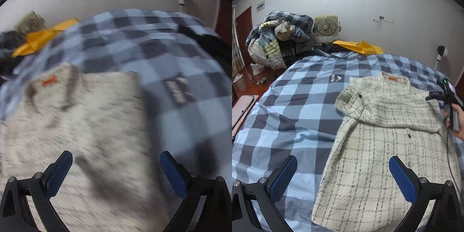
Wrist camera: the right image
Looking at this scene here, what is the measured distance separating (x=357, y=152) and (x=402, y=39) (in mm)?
1969

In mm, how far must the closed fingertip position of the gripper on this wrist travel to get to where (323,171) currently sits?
145

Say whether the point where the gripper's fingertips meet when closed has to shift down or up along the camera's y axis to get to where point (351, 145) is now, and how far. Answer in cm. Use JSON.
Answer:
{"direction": "down", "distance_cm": 3.2}

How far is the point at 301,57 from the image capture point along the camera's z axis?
0.677 m

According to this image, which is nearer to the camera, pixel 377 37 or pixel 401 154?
pixel 401 154

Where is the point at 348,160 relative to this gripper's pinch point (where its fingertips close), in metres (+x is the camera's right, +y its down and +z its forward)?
(0.007, 0.062, 0.121)

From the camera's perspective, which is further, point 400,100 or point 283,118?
point 400,100

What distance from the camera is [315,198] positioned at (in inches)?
7.34

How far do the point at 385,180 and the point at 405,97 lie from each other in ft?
1.150

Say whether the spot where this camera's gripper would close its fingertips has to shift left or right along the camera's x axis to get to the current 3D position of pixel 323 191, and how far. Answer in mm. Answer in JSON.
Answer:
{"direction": "left", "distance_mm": 46}

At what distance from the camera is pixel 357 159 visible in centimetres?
25.1

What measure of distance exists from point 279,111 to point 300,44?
1.410m

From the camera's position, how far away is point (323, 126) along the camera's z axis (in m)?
0.315

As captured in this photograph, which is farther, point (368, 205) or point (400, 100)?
point (400, 100)

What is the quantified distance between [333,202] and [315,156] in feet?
0.405

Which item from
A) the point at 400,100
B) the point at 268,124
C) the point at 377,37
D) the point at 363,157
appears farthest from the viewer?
the point at 377,37

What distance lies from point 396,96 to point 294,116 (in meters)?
0.396

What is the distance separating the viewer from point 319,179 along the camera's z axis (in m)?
0.216

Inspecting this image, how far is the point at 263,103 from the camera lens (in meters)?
0.368

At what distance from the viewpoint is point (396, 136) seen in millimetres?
303

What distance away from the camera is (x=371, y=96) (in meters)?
0.404

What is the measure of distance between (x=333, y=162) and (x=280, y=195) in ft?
0.609

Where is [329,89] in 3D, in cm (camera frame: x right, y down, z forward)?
(-7.6, -11.0, 43.4)

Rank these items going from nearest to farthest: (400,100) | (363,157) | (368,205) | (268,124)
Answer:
1. (368,205)
2. (363,157)
3. (268,124)
4. (400,100)

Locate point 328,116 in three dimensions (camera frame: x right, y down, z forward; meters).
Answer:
(-0.060, 0.001, 0.341)

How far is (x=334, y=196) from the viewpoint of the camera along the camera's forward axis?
190 millimetres

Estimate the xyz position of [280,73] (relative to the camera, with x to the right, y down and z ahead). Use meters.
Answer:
(-0.993, -0.654, 1.331)
